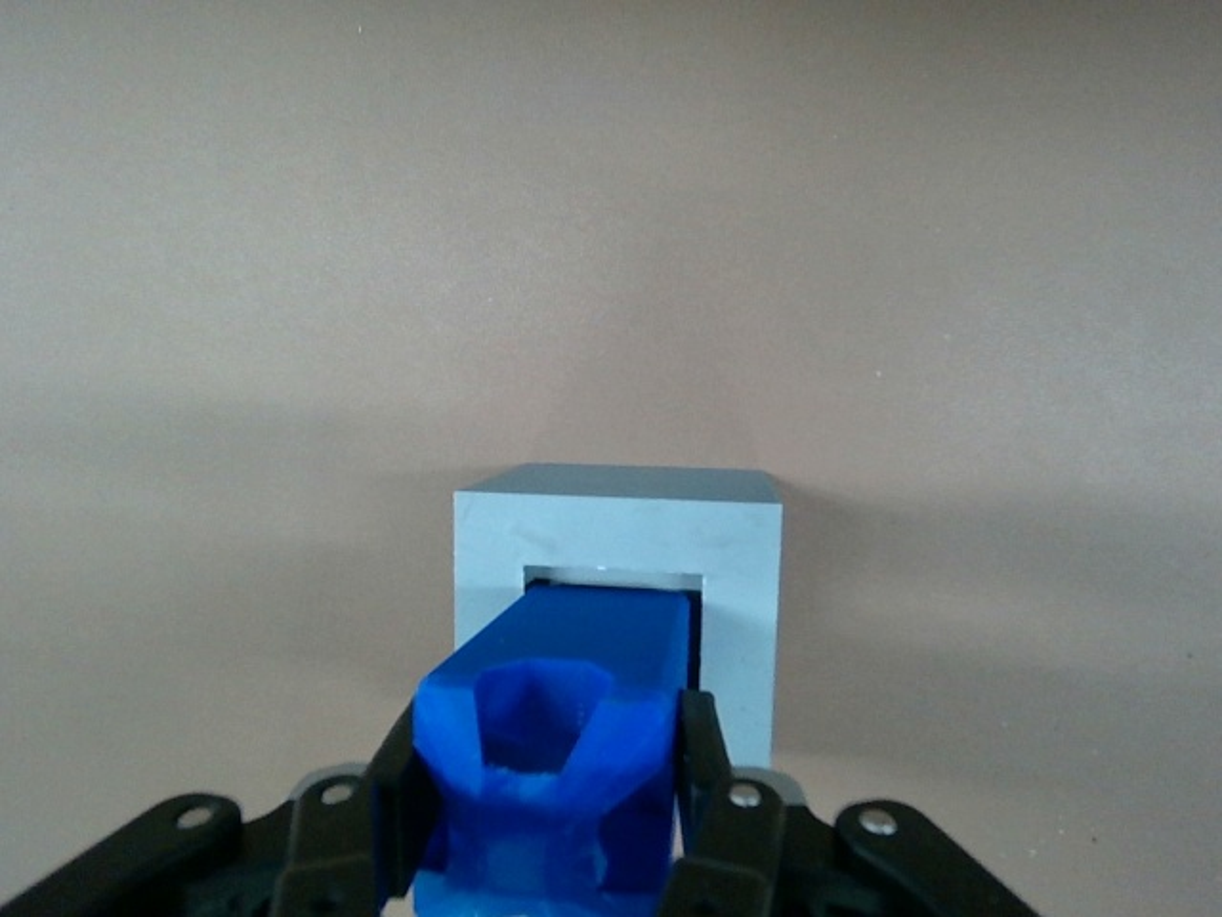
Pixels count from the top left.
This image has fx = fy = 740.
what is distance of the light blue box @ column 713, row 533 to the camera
Around 19.7 cm.

